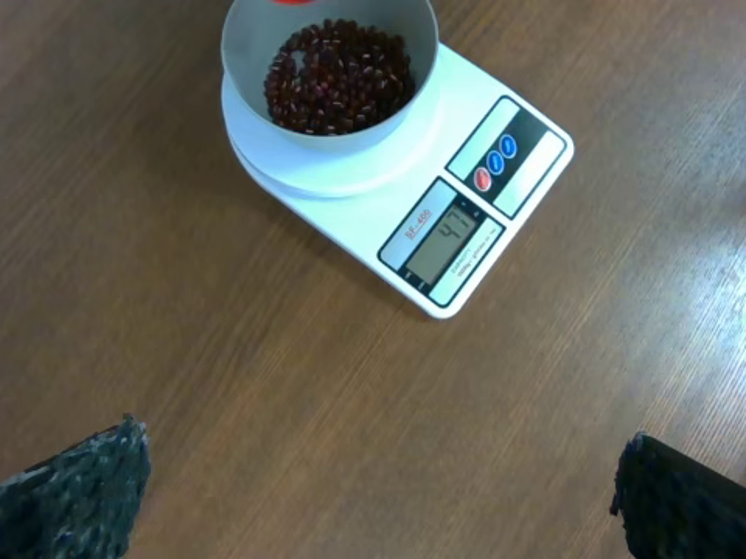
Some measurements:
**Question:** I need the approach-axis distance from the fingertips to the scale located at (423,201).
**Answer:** 24.4 centimeters

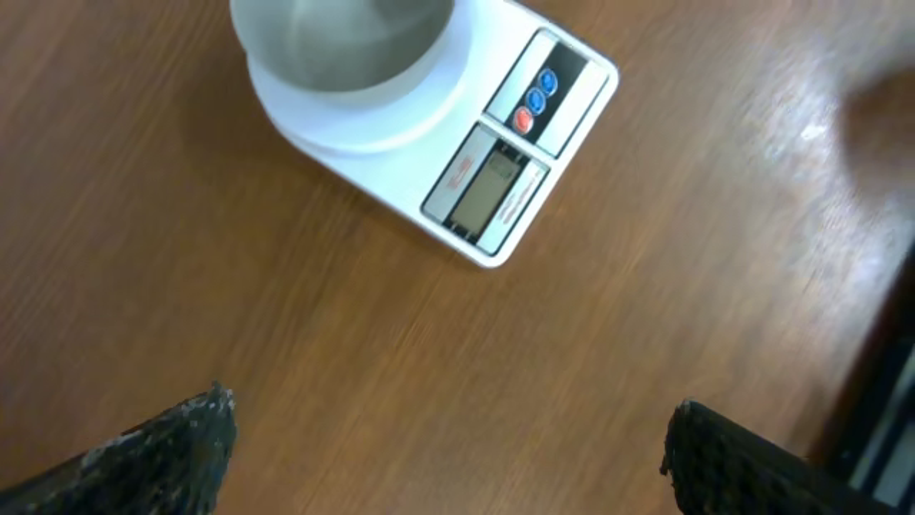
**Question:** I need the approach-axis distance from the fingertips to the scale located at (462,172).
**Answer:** 21.2 centimeters

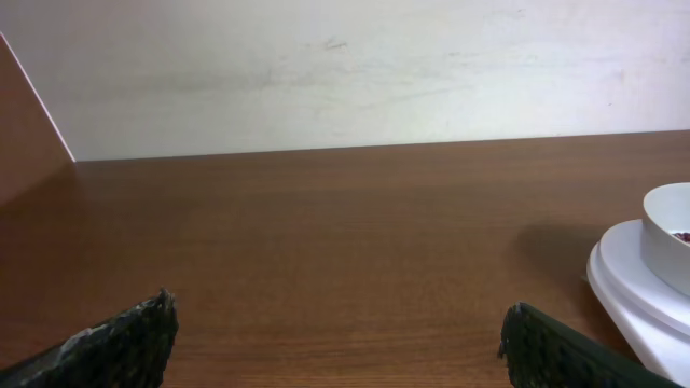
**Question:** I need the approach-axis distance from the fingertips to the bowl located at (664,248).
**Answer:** 13.5 centimeters

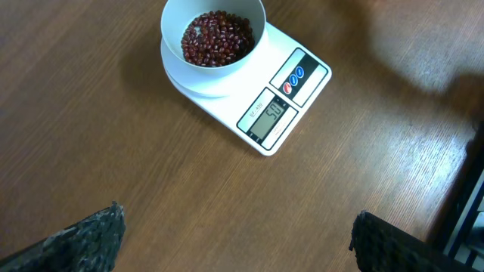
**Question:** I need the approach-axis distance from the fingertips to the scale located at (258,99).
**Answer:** 24.3 centimeters

